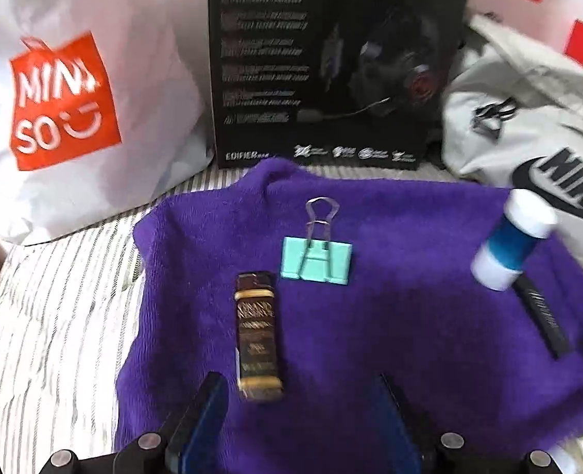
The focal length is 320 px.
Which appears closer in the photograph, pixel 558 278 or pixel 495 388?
pixel 495 388

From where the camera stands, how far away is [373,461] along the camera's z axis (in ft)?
0.40

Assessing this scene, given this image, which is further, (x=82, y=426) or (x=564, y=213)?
(x=564, y=213)

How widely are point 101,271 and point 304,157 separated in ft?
0.67

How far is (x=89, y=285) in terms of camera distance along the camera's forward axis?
0.20 meters

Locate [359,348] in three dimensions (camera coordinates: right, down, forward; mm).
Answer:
(39, 62, 168)

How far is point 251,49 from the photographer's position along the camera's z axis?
0.707 feet

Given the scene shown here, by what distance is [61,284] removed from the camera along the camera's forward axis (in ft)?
0.65

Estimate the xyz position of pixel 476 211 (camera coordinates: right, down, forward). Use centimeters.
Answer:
(16.1, -2.9, 24.5)

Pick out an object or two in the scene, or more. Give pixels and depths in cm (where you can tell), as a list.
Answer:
- blue-and-white jar [514,239]: 17.3 cm
- mint binder clip [316,259]: 19.6 cm
- purple towel [408,332]: 17.6 cm
- grey Nike bag [563,157]
- brown lighter [257,337]: 16.1 cm
- white Miniso bag [64,95]: 13.8 cm

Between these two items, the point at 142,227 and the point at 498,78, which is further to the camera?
the point at 498,78

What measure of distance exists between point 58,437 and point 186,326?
11.2cm

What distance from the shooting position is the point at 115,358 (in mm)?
161

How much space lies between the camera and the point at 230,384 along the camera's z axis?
14.9cm

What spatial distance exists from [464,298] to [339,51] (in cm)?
21.1

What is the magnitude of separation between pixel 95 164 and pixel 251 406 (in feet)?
0.61

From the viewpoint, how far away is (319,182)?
22.5 cm

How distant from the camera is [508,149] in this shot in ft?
0.82
